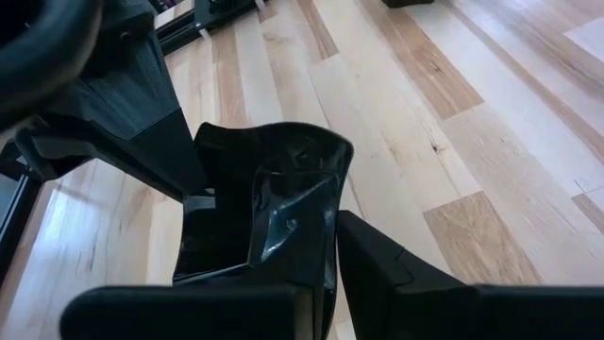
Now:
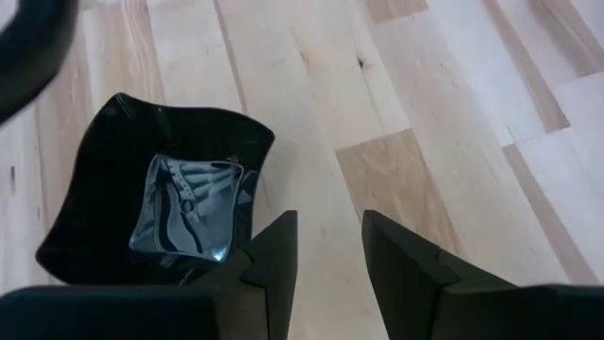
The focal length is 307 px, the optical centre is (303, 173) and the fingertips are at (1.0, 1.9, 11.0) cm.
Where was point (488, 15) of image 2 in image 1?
[538, 98]
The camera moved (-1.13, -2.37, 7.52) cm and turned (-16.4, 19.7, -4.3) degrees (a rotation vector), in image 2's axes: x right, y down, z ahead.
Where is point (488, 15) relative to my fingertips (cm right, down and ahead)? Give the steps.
Match in image 1: (538, 98)
Lens distortion: small
Corrected for the turn = (538, 98) rotated by (16.4, -19.7, 4.3) degrees = (422, 32)
Shift in x = 422 - 488 = -66 px
Pixels from centre = 422 - 303 = 119 px
Depth = (focal length * move right - pixels from centre * move ahead) / shift = (307 * (-1.13) - 119 * 7.52) / (-66) = (-346.91 - 894.88) / (-66) = -1241.79 / (-66) = 18.8 cm
Right of the camera ~ 11.5 cm
Down from the camera ~ -9.8 cm
Offset = (right, down, depth) - fingertips = (11.5, -9.8, 18.8) - (1.0, 1.9, 11.0) = (10.5, -11.7, 7.8) cm
Between the fingers? no
